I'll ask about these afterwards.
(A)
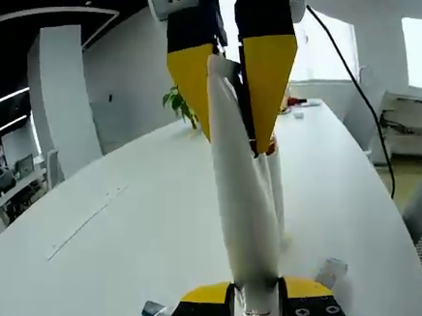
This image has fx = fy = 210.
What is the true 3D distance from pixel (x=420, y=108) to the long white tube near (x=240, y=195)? 105.7 inches
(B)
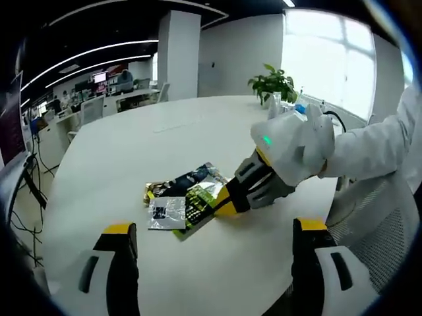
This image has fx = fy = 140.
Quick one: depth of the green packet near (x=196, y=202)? 9.4 inches
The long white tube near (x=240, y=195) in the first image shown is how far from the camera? 3.0 inches
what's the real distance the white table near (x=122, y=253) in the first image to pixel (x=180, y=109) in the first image 33.8 inches
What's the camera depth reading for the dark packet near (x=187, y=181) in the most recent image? 11.1 inches
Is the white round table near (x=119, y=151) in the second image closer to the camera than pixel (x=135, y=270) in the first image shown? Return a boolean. false
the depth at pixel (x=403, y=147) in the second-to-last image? 62.7 inches
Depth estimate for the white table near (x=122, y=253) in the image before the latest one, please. 10.3 inches
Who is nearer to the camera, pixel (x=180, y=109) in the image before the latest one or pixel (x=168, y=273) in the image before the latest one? pixel (x=168, y=273) in the image before the latest one
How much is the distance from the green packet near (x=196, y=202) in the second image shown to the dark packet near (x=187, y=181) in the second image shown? 2.3 inches
